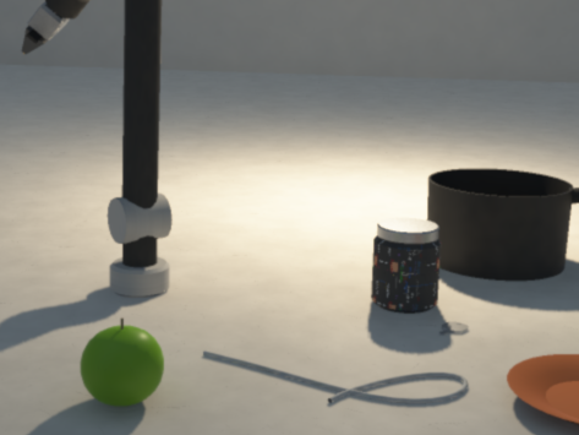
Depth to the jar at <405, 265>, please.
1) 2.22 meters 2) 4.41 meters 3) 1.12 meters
3) 1.12 meters
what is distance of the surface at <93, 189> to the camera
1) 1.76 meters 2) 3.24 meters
1) 1.76 meters
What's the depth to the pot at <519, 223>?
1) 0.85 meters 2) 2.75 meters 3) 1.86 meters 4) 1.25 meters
4) 1.25 meters
